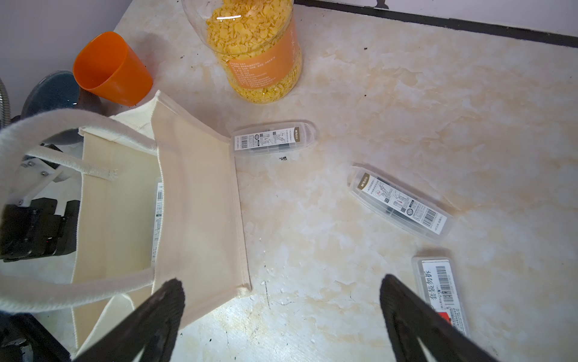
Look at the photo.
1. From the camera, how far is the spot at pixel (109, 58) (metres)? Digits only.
0.420
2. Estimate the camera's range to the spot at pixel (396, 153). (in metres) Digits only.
0.311
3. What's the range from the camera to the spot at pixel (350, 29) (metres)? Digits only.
0.380
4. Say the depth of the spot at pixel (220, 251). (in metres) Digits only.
0.271
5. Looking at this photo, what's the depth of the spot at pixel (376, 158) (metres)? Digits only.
0.315
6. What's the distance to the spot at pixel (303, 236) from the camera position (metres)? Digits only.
0.308
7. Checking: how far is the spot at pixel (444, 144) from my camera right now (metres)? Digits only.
0.301
